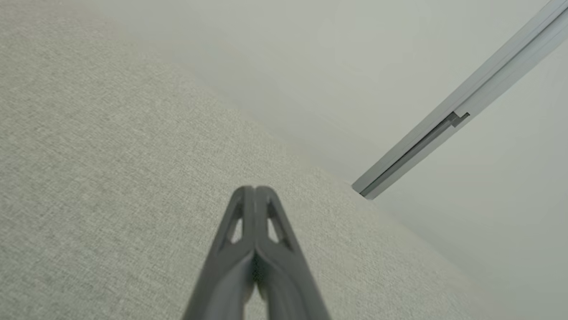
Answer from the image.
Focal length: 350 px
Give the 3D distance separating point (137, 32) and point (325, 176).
approx. 0.530m
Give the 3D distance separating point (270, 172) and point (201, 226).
approx. 0.128m
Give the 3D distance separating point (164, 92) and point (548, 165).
approx. 0.755m
